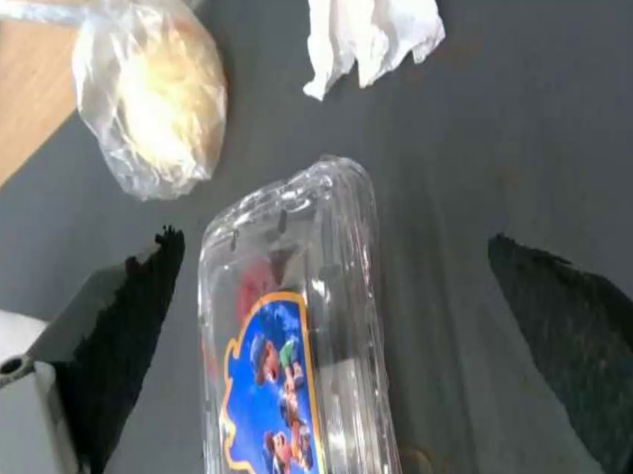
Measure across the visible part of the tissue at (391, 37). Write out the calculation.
Real span ~ 6.7 cm
Opposite edges: (308, 37), (444, 37)
Span in the image = 444 - 308 = 136 px
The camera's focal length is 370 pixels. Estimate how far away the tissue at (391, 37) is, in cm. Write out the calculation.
Distance = focal length * real span / span in the image = 370 * 6.7 / 136 = 18.2 cm
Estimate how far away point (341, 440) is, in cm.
13.4
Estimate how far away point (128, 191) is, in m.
0.26
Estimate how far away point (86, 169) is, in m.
0.36
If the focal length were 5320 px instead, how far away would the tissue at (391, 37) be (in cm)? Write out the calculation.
Distance = focal length * real span / span in the image = 5320 * 6.7 / 136 = 262.1 cm
